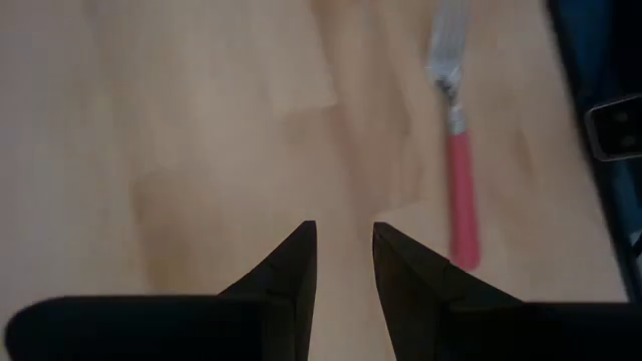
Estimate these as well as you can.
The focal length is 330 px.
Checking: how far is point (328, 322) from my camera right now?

~0.206 meters

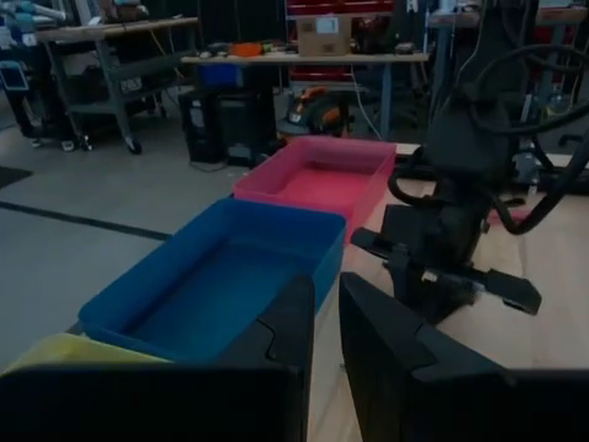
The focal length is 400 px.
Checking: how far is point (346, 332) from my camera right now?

~0.094 meters

